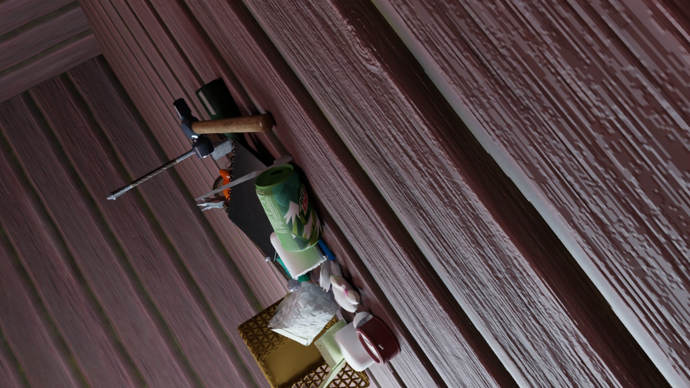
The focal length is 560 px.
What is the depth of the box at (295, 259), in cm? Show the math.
Opposite edges: (273, 232), (301, 276)
True span ~ 10.1 cm
Span in the image = sqrt((301 - 273)**2 + (276 - 232)**2) = 52 px
Depth = focal length * true span / span in the image = 560 * 10.1 / 52 = 108.8 cm
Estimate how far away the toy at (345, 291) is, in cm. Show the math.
Opposite edges: (329, 278), (357, 308)
True span ~ 7.9 cm
Span in the image = sqrt((357 - 329)**2 + (308 - 278)**2) = 41 px
Depth = focal length * true span / span in the image = 560 * 7.9 / 41 = 107.9 cm
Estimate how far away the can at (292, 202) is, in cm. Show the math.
Opposite edges: (270, 168), (309, 248)
True span ~ 16.0 cm
Span in the image = sqrt((309 - 270)**2 + (248 - 168)**2) = 89 px
Depth = focal length * true span / span in the image = 560 * 16.0 / 89 = 100.7 cm
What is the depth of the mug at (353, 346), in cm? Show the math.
Opposite edges: (340, 329), (365, 369)
True span ~ 9.9 cm
Span in the image = sqrt((365 - 340)**2 + (369 - 329)**2) = 47 px
Depth = focal length * true span / span in the image = 560 * 9.9 / 47 = 118.0 cm
